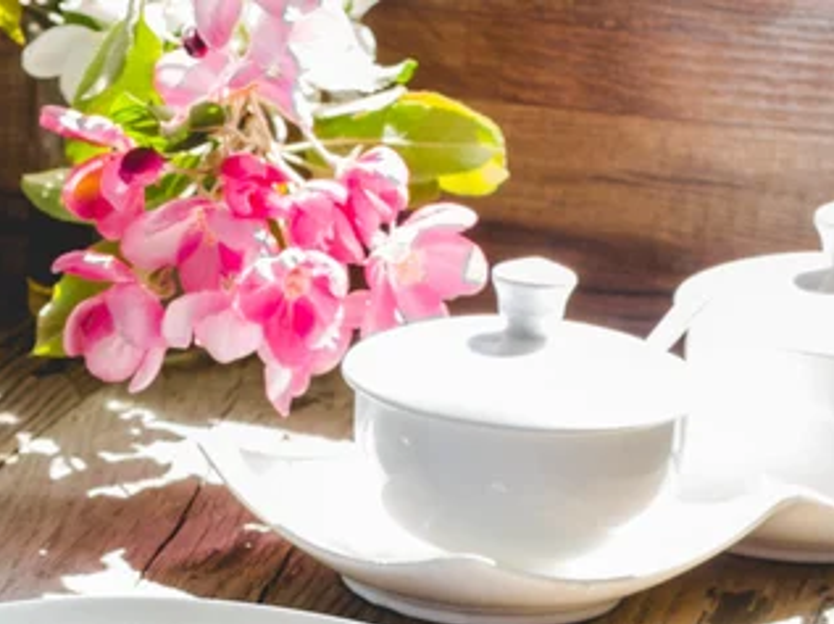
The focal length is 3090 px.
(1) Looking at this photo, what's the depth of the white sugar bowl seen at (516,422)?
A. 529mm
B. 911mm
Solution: B. 911mm
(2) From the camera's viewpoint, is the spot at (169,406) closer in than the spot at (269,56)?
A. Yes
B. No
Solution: B. No
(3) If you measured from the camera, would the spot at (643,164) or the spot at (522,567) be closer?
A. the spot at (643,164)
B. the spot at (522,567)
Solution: B. the spot at (522,567)
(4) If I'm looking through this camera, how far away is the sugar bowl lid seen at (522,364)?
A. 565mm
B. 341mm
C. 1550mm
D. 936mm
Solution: D. 936mm
